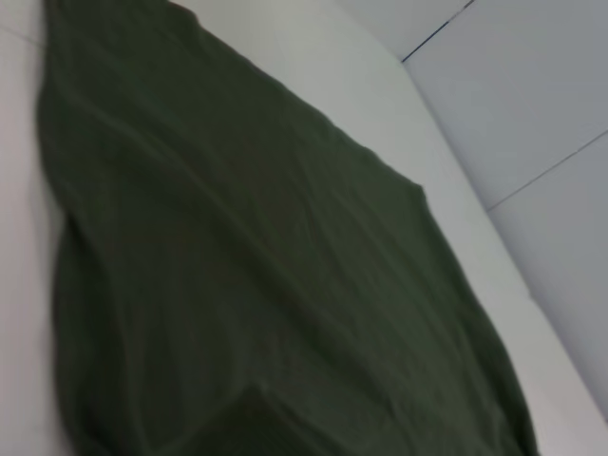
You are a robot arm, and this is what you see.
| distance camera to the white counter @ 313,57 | 0.77 m |
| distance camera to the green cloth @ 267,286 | 0.37 m |
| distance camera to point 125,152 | 0.34 m |
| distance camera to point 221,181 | 0.40 m |
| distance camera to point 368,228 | 0.57 m |
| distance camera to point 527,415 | 0.54 m |
